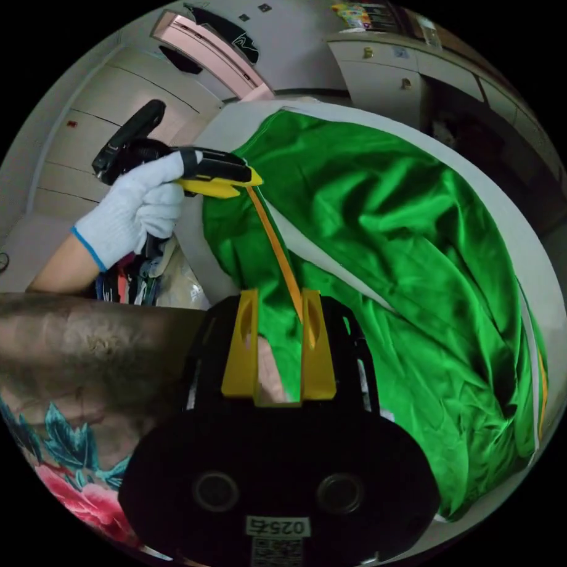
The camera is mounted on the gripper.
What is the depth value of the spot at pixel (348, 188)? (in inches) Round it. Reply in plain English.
The distance between the lens and the spot at pixel (348, 188) is 7 in.

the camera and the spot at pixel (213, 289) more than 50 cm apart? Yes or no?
no

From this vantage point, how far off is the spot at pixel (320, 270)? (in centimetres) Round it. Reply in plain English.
Seen from the camera, the spot at pixel (320, 270) lies at a depth of 20 cm.

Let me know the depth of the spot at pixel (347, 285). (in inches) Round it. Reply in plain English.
From the viewpoint of this photo, the spot at pixel (347, 285) is 7 in away.

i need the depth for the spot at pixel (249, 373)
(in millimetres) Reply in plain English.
The depth of the spot at pixel (249, 373) is 64 mm.

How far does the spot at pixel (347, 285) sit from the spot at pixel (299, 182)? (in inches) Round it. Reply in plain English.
Measured in 3D, the distance from the spot at pixel (299, 182) to the spot at pixel (347, 285) is 6 in.

